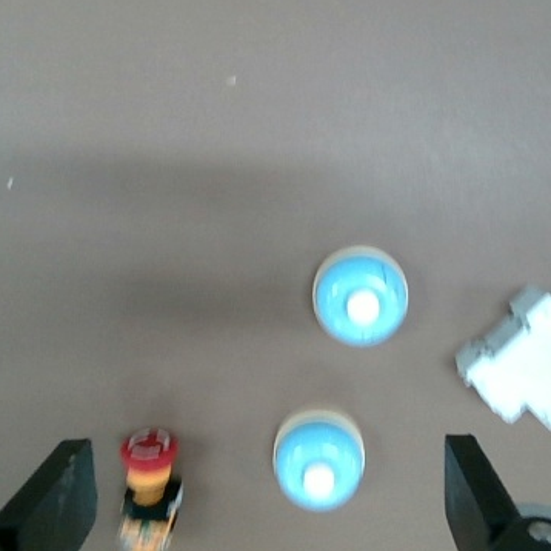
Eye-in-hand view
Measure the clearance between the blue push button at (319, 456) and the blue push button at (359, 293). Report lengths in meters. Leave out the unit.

0.055

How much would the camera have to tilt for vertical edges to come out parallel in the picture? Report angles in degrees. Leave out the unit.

79

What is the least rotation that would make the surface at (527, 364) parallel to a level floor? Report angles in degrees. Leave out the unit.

2

